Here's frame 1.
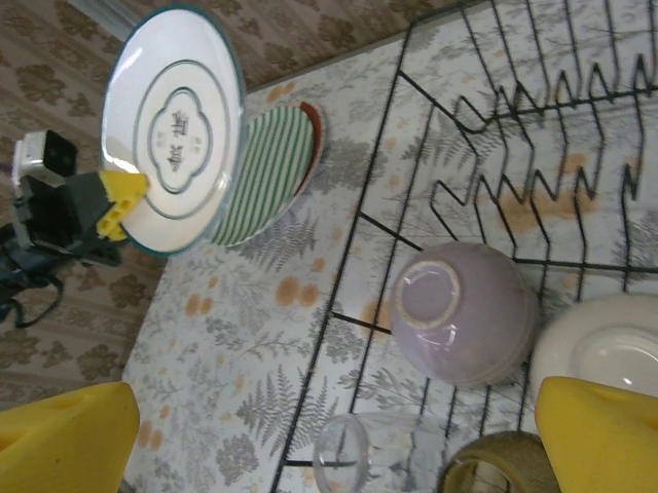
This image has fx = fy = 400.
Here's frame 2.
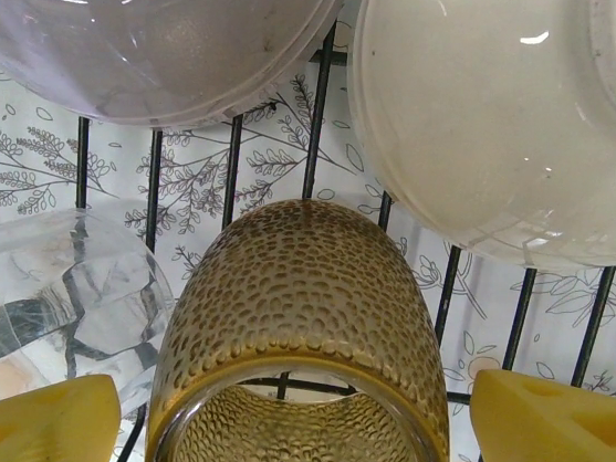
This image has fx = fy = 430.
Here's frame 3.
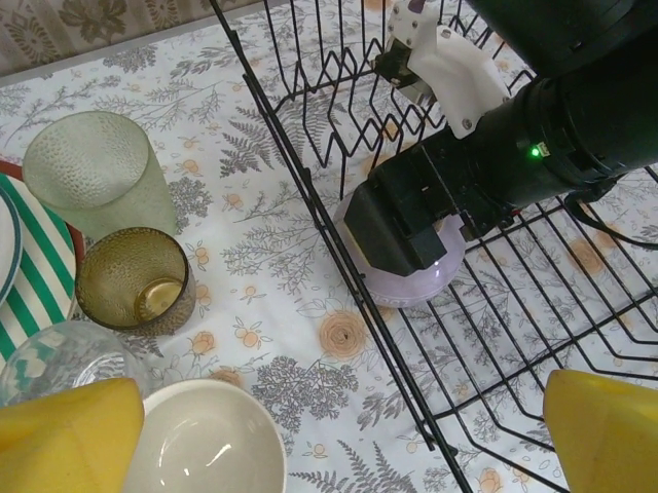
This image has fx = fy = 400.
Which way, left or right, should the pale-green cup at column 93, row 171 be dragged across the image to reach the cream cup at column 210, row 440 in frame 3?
Right.

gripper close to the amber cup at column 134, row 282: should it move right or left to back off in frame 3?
Right.

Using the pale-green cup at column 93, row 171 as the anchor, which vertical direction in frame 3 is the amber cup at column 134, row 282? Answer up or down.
Down.

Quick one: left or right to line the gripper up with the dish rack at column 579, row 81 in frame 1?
Right.

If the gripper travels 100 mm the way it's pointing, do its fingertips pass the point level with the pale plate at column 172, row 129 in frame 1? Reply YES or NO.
NO.

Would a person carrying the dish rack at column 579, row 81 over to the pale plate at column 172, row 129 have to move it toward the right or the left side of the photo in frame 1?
Left.

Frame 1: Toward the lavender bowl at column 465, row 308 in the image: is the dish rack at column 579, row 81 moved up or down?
Down.

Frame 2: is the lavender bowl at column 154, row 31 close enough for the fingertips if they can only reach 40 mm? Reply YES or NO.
NO.

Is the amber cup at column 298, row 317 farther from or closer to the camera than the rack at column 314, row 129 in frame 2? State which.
Closer.

